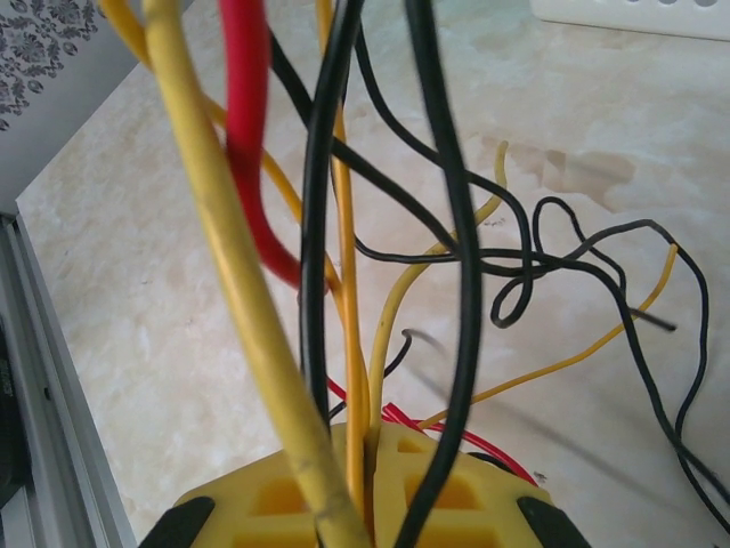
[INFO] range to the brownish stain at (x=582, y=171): 7.9in.
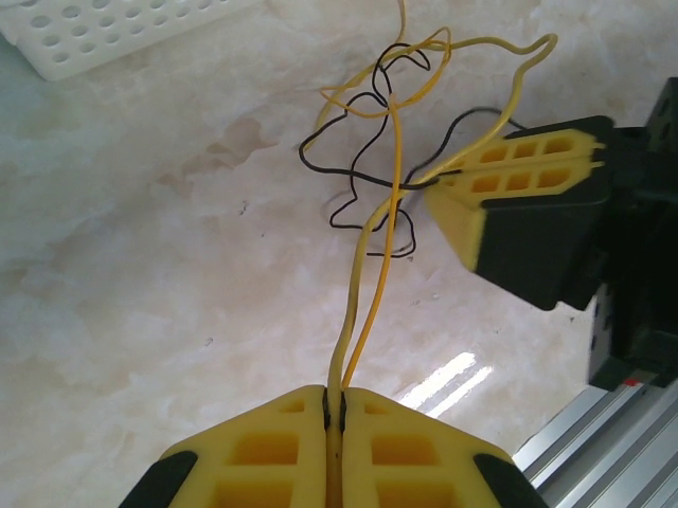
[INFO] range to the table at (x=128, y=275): 9.4in.
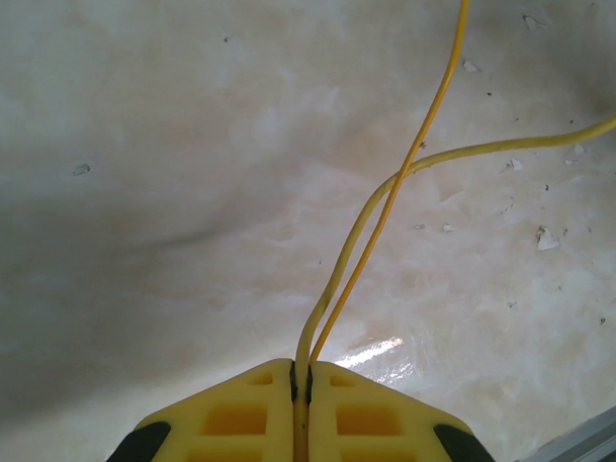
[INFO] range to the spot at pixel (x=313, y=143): 6.5in.
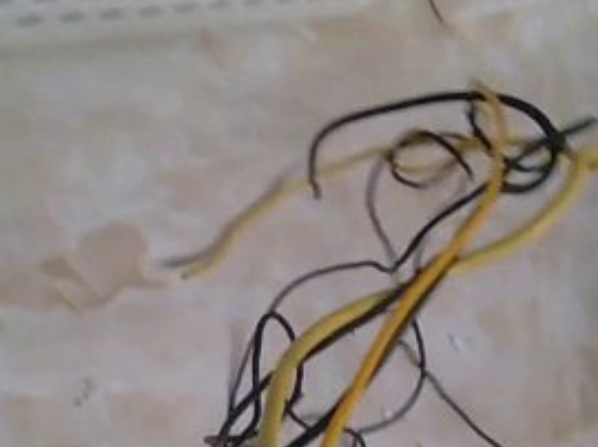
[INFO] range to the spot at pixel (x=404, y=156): 15.3in.
